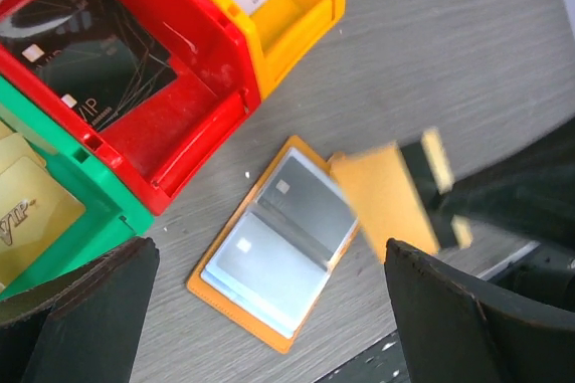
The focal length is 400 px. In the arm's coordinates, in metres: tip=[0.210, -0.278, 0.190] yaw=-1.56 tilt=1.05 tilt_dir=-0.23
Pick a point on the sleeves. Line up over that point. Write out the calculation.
Sleeves: pixel (303, 201)
Where the gripper would land: (184, 251)
Gap right in the image ≈ 0.098 m
Gap up in the image ≈ 0.043 m
Image right, in the arm's axes = (cos(yaw), sin(yaw)) = (cos(-1.56), sin(-1.56)) = (0.011, -1.000)
Image up, in the arm's axes = (-sin(yaw), cos(yaw)) = (1.000, 0.011)
Move = gap right × image right + gap up × image up = 0.098 × (0.011, -1.000) + 0.043 × (1.000, 0.011) = (0.044, -0.098) m
Target = tip + move = (0.210, -0.278) + (0.044, -0.098) = (0.254, -0.376) m
Length of the move = √(0.044² + (-0.098)²) = 0.107 m
Lined up to begin with (within 0.02 m)? 0.107 ≥ 0.02, so no
